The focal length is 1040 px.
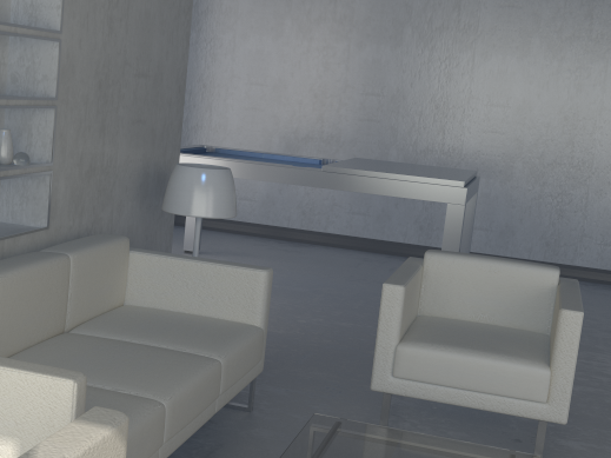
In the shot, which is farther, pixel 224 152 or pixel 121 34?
pixel 224 152

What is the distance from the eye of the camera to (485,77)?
8580 mm

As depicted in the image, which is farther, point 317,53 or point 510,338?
point 317,53

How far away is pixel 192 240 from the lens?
7.88 m

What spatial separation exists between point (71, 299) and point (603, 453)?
7.17ft

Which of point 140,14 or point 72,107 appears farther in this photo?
point 140,14

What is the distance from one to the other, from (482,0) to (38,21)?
5285mm

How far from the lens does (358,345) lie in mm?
5592

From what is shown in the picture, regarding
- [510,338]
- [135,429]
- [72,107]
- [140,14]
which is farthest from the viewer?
[140,14]

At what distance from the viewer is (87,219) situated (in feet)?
14.4

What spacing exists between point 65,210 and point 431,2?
5174 millimetres

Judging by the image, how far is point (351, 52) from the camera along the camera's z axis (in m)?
8.79

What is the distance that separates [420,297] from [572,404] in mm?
893

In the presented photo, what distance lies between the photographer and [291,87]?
8935mm

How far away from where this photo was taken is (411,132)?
8.76m

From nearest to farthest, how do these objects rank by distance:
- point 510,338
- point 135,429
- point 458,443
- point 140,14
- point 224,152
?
point 135,429, point 458,443, point 510,338, point 140,14, point 224,152

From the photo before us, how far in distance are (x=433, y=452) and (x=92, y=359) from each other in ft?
3.79

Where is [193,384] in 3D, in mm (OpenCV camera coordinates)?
(-358, 498, 3321)

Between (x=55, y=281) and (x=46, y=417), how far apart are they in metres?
1.21

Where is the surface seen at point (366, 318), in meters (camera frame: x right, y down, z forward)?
(0.36, 0.53, 6.29)

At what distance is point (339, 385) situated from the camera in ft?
15.7

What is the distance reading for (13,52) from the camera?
13.0 feet

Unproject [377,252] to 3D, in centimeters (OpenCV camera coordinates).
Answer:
(60, 20, 892)
